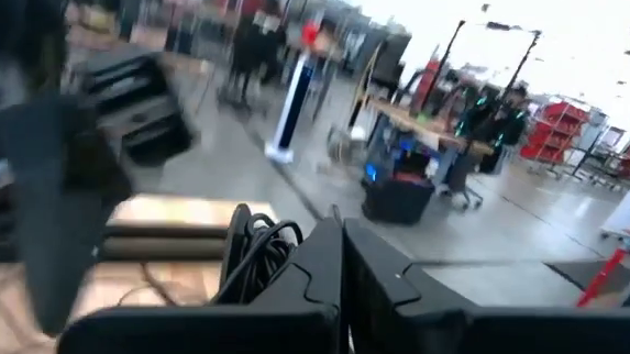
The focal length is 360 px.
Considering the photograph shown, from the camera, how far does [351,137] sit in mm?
3929

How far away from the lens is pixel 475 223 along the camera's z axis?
343.1 cm

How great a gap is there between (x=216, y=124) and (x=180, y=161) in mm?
1087

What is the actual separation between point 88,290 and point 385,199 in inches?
96.30

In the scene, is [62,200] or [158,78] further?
[158,78]

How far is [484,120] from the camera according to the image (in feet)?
10.626

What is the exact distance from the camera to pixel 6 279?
39.9cm

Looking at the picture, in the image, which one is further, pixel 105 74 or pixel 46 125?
pixel 105 74

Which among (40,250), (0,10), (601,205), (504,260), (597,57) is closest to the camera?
(40,250)

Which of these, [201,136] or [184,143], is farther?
[201,136]

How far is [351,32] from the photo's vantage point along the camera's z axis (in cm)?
452.0

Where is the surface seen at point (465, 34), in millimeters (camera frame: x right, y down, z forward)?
(1524, -1444, 3601)

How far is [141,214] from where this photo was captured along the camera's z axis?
23.20 inches

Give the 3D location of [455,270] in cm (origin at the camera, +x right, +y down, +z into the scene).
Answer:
(98.0, 65.6, 248.8)

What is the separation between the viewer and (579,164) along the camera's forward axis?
16.458 ft

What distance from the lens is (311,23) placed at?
4476mm

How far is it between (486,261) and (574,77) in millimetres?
3349

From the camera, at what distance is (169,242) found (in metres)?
0.542

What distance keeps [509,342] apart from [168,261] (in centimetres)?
54.8

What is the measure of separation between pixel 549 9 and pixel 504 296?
151.46 inches

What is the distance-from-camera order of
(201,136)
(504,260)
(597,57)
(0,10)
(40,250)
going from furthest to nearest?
(597,57) > (201,136) > (504,260) > (0,10) > (40,250)

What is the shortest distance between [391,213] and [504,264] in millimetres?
988

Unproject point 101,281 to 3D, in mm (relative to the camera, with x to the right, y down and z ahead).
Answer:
(-274, 135, 443)
